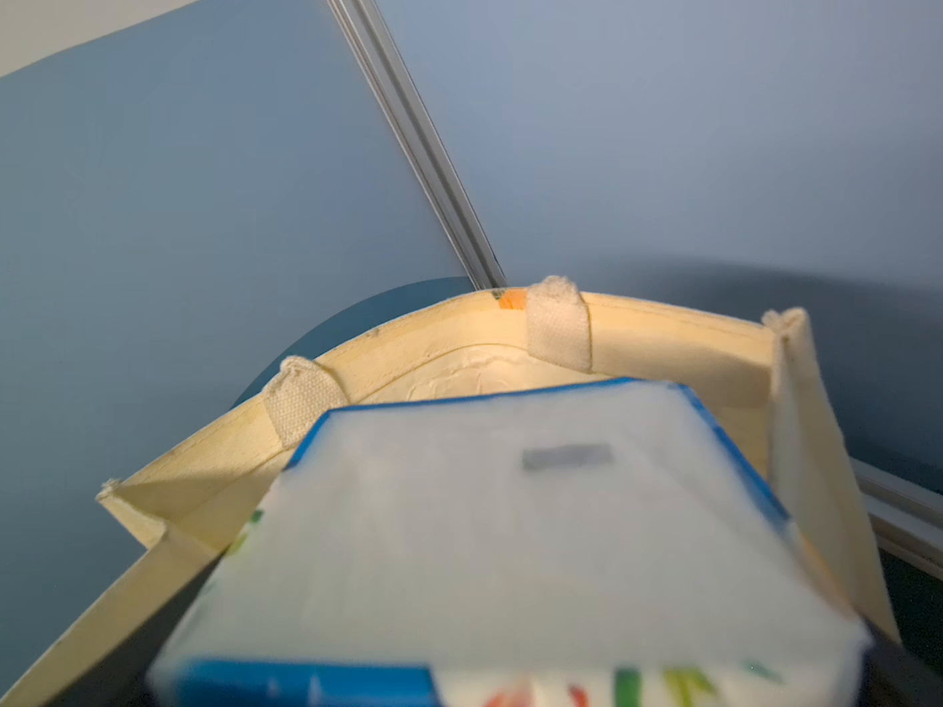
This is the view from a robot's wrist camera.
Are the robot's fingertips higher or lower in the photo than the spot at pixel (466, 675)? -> higher
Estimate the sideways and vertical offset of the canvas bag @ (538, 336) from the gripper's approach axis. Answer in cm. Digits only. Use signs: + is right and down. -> +2.2, +3.0
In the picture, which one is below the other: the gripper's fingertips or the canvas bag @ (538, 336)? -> the gripper's fingertips
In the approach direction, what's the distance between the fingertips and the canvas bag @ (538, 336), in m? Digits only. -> 0.131
